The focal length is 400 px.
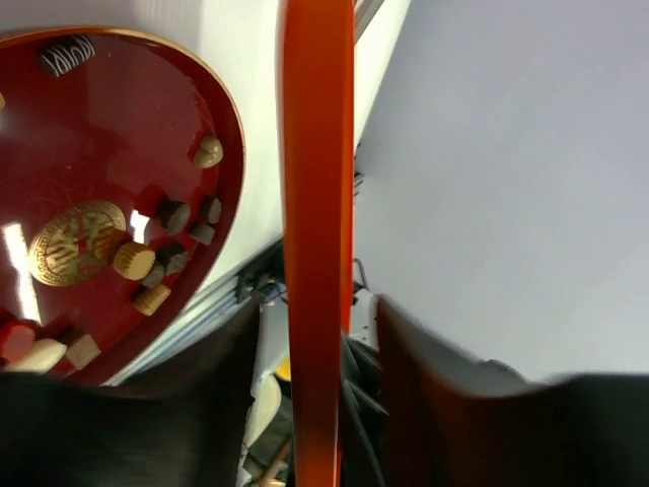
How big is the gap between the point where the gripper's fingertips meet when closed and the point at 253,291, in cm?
47.5

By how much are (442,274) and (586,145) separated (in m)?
0.369

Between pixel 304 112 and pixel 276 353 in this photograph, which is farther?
pixel 276 353

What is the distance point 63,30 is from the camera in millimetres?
179

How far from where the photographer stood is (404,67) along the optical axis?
0.713m

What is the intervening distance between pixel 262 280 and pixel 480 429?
560mm

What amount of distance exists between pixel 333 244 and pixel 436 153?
72.2 cm

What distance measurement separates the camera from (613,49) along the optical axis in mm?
565

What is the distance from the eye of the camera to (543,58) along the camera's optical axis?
0.609m

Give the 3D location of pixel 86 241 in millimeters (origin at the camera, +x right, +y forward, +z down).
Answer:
(-171, 282, -3)

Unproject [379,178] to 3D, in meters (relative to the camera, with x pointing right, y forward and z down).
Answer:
(0.114, 0.841, -0.143)

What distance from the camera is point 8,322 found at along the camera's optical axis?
0.256 metres

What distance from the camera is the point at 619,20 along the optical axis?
0.549m

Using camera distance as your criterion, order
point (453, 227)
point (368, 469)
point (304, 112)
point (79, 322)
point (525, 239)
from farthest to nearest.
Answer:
1. point (453, 227)
2. point (525, 239)
3. point (79, 322)
4. point (368, 469)
5. point (304, 112)

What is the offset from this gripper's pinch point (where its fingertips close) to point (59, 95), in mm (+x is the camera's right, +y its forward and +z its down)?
(-140, 62, -99)

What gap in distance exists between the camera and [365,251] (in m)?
0.951

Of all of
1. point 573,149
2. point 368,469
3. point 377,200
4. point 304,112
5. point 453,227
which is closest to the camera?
point 304,112

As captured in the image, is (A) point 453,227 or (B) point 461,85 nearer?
(B) point 461,85

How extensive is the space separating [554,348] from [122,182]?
0.873 m

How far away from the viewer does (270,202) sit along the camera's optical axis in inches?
20.94

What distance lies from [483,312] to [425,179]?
328 millimetres

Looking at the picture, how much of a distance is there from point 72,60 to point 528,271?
2.614ft

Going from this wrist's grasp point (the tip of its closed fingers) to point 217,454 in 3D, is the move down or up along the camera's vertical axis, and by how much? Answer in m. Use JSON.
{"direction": "down", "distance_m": 0.036}

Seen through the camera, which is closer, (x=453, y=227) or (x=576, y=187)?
(x=576, y=187)

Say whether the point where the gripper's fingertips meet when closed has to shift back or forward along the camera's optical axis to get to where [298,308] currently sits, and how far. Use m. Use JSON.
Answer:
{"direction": "back", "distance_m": 0.050}

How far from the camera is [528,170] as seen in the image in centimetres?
69.3

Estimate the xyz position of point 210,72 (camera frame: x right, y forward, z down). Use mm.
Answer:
(-78, 267, -117)
